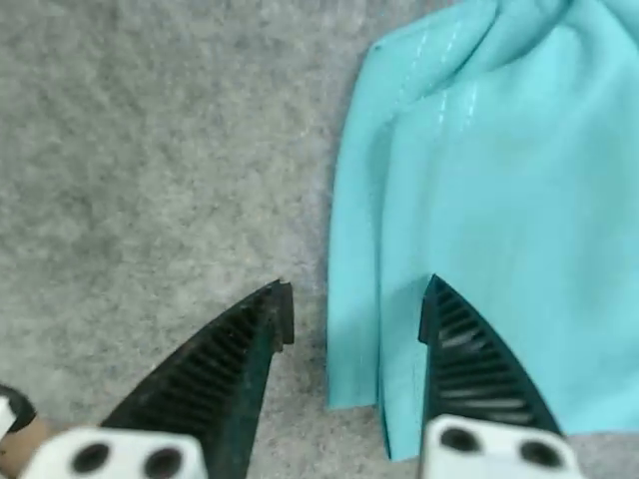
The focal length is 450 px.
**How far is the surface at (250, 267) from where the picture was taken? Give it in millimeters. Roughly is fine. Leave out the unit.**
129

**Please give distance of the surface at (249, 52) from the surface at (250, 267). Give it in millimeters. Roughly is fine. Leave out the unit.**
57

**Which lies at a shorter distance from the camera: the surface at (520, 17) or the surface at (504, 281)?**
surface at (520, 17)

**Please estimate how far the surface at (520, 17) lies from the surface at (482, 158). Give it in millimeters. Roughly is fine. Leave out the unit.**
34

**What's the distance from my viewpoint to the surface at (249, 52)? Give it in millimeters. Roughly is fine. Leave out the unit.**
105

**Estimate how far from the lens the surface at (139, 226) is. Give it in millimeters. Roughly is fine. Leave out the unit.**
121

**What's the length of the vector from the surface at (504, 281) to the surface at (139, 226)? Give it in millimeters. Roughly is fine. Leave out the unit.**
107

**Could you estimate how far the surface at (482, 158) is from the camera? Give it in millimeters. Roughly is fine. Leave out the unit.**
120

